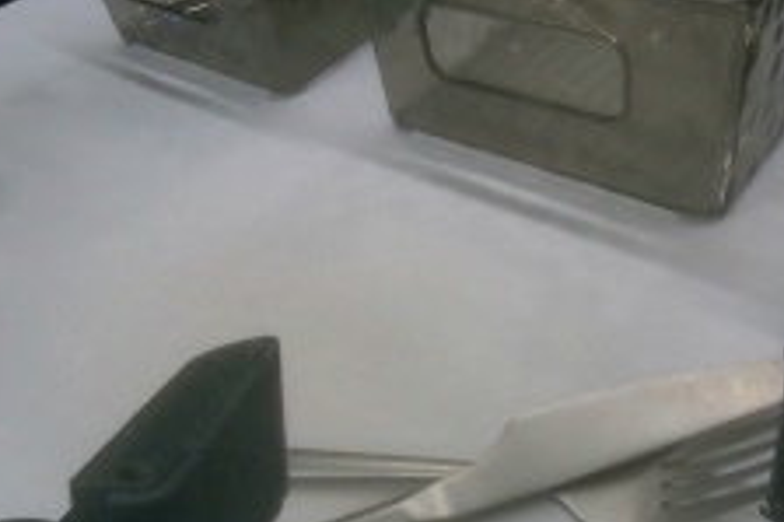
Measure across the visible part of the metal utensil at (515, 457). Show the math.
Real span ≈ 2.0 cm
Opposite edges: (506, 430), (529, 496)
Apparent span = √((529 - 506)² + (496 - 430)²) = 70 px
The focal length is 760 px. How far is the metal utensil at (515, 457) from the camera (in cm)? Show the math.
Distance from the camera = focal length · real span / apparent span = 760 · 2.0 / 70 = 21.7 cm
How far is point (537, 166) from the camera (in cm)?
29.2
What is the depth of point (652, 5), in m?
0.21
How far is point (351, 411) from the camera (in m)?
0.23
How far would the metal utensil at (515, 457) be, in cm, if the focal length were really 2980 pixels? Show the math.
Distance from the camera = focal length · real span / apparent span = 2980 · 2.0 / 70 = 85.1 cm
